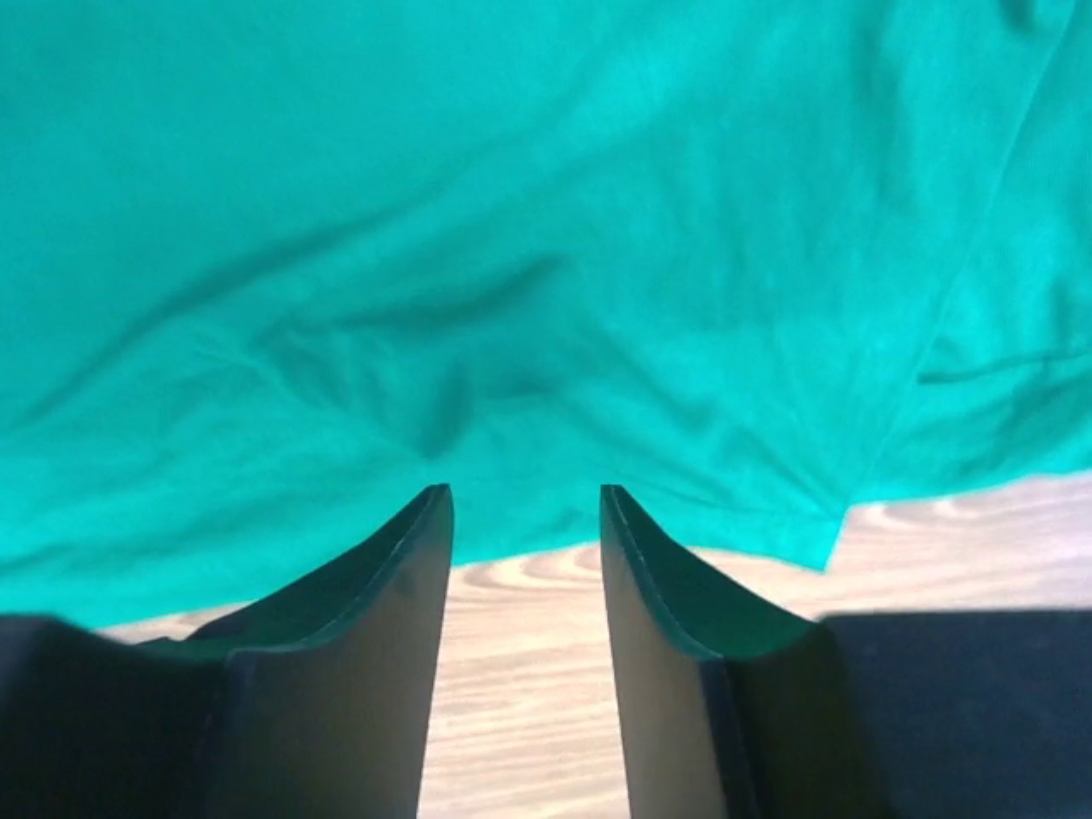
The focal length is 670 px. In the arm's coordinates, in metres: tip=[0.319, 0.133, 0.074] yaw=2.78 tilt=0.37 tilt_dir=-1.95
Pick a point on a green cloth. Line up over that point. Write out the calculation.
Green cloth: at (741, 260)
Where the gripper would land: (528, 387)
Offset right in the picture ≈ 0.059 m
Offset up in the picture ≈ 0.037 m
Picture right, in the arm's axes = (cos(yaw), sin(yaw)) = (cos(2.78), sin(2.78)) = (-0.935, 0.354)
Picture up, in the arm's axes = (-sin(yaw), cos(yaw)) = (-0.354, -0.935)
Move = offset right · picture right + offset up · picture up = 0.059 · (-0.935, 0.354) + 0.037 · (-0.354, -0.935) = (-0.068, -0.014) m
Target = tip + move = (0.319, 0.133) + (-0.068, -0.014) = (0.251, 0.119) m
Distance to move = √((-0.068)² + (-0.014)²) = 0.069 m
Already lined up (within 0.02 m)? 0.069 ≥ 0.02, so no
